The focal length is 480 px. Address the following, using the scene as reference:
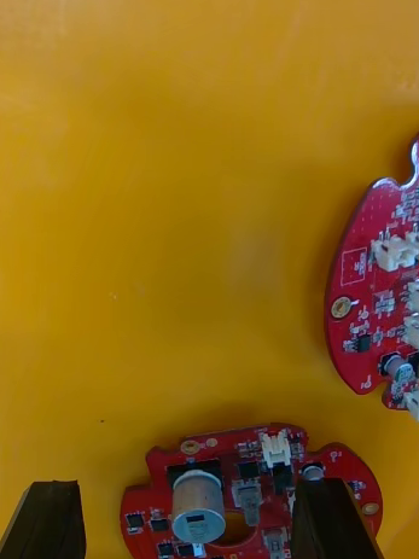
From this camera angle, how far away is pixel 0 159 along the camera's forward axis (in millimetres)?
108

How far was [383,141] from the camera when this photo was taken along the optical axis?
126 millimetres

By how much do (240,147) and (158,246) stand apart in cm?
3.3

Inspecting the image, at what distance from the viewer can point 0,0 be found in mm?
95

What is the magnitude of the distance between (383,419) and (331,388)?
28 millimetres

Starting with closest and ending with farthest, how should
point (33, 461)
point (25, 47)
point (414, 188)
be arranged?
1. point (25, 47)
2. point (414, 188)
3. point (33, 461)

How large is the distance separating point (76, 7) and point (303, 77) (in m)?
0.054

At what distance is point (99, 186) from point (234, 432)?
88 millimetres

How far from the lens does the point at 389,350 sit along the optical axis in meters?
0.141

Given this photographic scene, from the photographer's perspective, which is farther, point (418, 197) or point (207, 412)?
point (207, 412)

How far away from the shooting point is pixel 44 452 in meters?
0.146

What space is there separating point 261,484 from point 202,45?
135 mm

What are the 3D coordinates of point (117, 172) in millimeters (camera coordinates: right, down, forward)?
(-22, -26, 115)

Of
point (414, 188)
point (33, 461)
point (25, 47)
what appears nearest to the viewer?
point (25, 47)

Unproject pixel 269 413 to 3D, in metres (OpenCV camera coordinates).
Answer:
(0.020, 0.044, 0.158)

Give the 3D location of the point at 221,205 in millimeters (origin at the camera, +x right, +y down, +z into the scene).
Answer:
(3, -19, 124)

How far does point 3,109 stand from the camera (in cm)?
10.4

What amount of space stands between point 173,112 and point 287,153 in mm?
31

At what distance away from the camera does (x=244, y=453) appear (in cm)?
15.4

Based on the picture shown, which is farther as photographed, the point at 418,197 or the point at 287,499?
the point at 287,499

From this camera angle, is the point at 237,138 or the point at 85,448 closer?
the point at 237,138

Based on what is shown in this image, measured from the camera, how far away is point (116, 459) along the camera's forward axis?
0.503 ft

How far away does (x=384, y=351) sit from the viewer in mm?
141
